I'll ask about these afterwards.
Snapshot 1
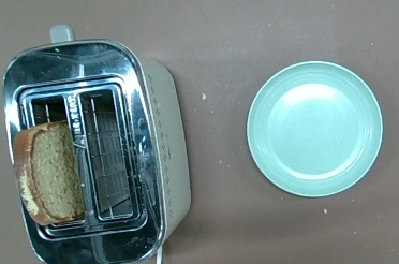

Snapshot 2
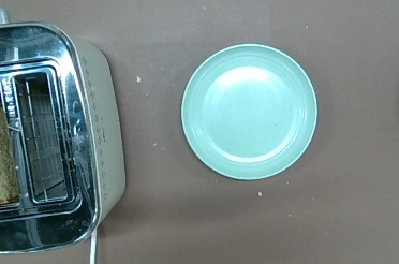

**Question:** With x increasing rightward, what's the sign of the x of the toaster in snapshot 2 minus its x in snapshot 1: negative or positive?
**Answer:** Negative

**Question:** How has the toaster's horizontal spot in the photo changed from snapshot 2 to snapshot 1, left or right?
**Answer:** Right

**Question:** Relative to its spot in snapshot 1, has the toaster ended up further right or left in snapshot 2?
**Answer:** Left

